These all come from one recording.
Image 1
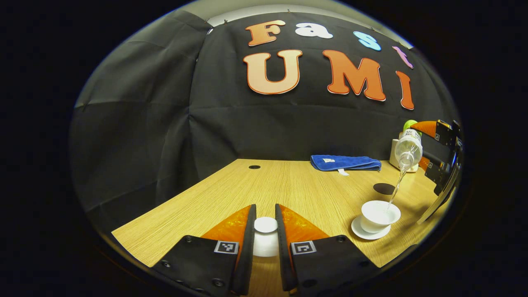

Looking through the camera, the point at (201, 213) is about 24.8 cm away.
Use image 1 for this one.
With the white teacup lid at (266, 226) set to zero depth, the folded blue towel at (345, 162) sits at 45.6 cm.
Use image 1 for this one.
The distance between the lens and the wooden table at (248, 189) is 39.7 cm.
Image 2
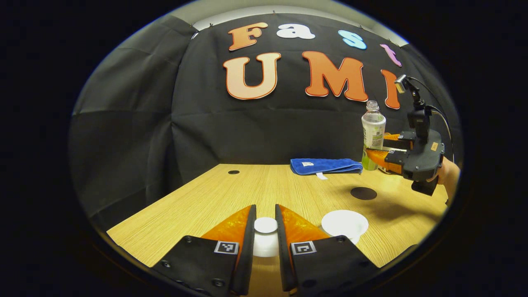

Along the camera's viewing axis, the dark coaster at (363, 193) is 32.8 cm out.
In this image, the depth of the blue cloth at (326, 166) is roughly 59.1 cm.
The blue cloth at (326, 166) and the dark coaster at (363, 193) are 27.7 cm apart.
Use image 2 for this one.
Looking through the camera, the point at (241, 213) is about 12.3 cm away.
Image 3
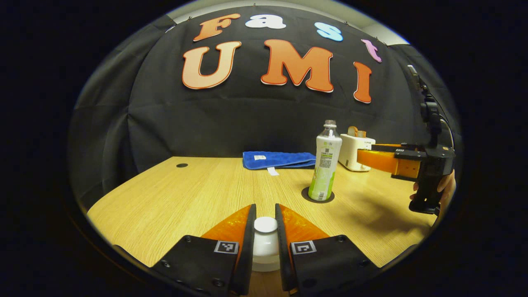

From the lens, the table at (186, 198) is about 29.6 cm away.
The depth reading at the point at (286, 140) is 63.6 cm.
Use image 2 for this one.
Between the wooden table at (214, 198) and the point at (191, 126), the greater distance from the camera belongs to the point at (191, 126).
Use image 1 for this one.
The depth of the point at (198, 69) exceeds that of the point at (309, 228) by 48.2 cm.
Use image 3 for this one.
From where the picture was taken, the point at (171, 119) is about 55.4 cm away.
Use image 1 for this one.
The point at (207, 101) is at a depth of 64.7 cm.
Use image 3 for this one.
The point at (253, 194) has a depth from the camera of 35.1 cm.
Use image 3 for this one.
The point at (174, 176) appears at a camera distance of 41.2 cm.
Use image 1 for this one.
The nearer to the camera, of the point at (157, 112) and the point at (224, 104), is the point at (157, 112).
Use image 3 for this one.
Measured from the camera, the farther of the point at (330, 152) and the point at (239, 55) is the point at (239, 55).
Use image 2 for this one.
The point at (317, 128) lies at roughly 63.1 cm from the camera.
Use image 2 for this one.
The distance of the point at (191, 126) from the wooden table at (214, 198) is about 50.5 cm.
